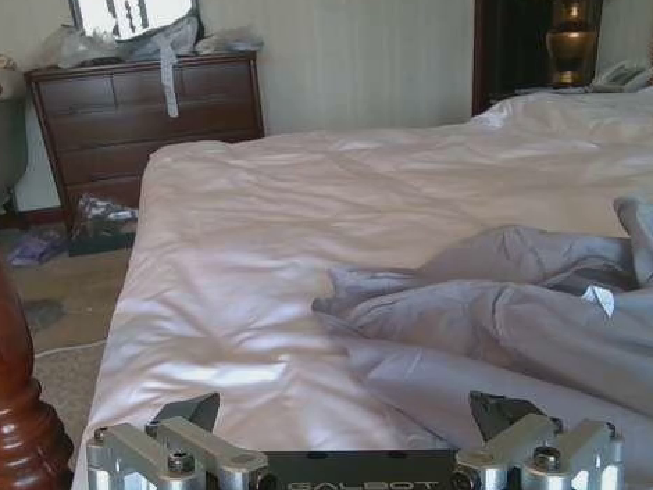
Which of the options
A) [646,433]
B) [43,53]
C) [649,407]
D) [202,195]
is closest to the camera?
[646,433]

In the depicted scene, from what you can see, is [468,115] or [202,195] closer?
[202,195]

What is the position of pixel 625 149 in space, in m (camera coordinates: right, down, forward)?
(0.631, -0.201, 1.173)

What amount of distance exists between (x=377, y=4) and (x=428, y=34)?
40.6 cm

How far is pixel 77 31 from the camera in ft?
9.348

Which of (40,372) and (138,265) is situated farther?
(40,372)

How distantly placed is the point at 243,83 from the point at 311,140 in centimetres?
159.2

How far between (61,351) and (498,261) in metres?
1.661

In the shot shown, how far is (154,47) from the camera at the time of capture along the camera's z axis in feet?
9.479

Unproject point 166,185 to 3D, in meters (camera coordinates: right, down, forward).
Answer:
(-0.355, -0.131, 1.214)

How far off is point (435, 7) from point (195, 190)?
3.085 m

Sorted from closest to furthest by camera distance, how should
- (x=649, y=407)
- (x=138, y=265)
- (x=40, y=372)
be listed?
(x=649, y=407) < (x=138, y=265) < (x=40, y=372)

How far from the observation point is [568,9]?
8.408 ft

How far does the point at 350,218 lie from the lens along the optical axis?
0.854 m

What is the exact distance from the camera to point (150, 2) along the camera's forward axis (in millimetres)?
3195

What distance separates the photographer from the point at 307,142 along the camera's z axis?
5.270ft

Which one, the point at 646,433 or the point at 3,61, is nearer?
the point at 646,433

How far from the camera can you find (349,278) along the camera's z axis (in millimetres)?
545

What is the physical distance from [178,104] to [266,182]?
203.4 cm

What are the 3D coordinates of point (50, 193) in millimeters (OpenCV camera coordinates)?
(-1714, -319, 3380)

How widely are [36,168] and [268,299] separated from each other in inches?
127.36

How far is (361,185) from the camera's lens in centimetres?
104.6

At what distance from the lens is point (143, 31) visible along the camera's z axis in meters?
2.949
